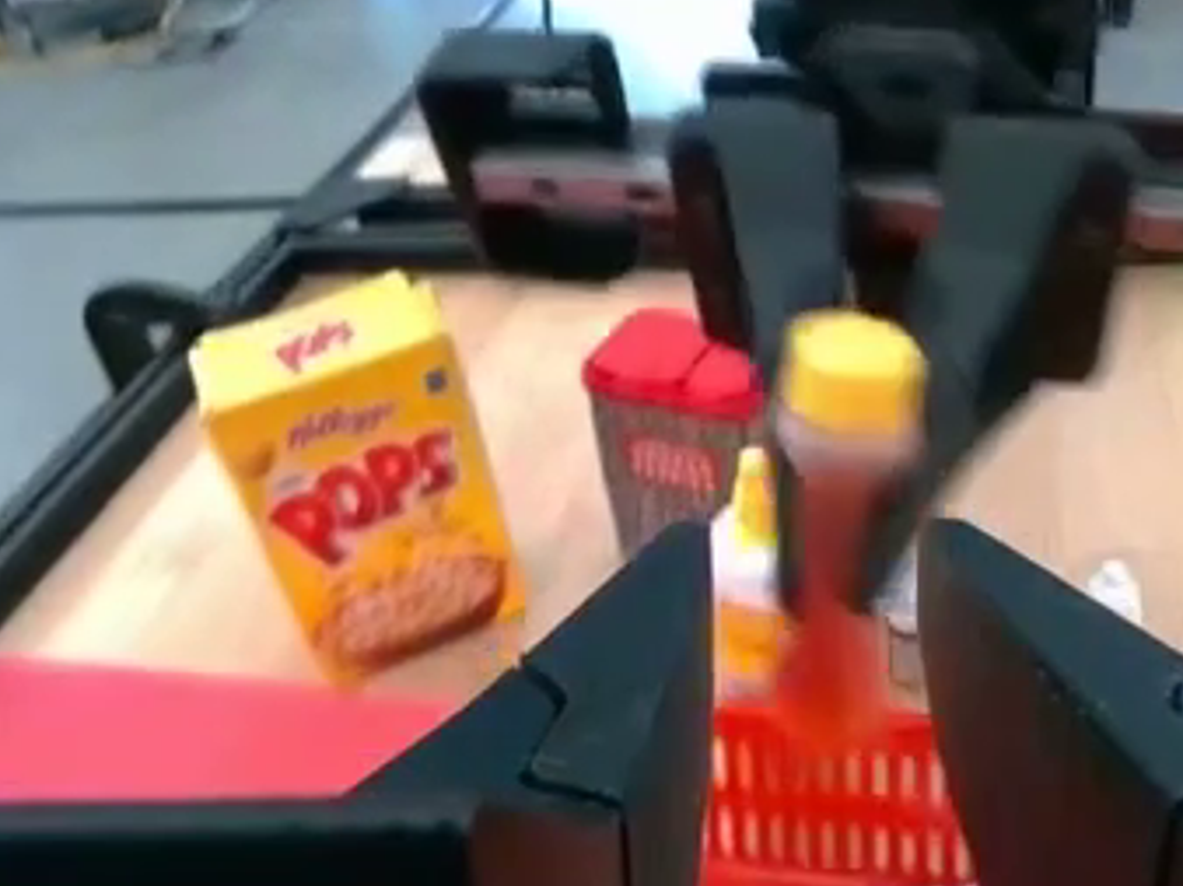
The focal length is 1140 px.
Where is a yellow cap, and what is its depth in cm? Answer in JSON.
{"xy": [852, 379], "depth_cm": 14.1}
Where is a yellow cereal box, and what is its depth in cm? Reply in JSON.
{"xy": [330, 390], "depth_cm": 32.3}
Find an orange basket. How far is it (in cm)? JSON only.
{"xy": [827, 835], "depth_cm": 29.7}
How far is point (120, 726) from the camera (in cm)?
31.9
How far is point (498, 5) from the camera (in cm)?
380.5
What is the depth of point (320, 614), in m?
0.360
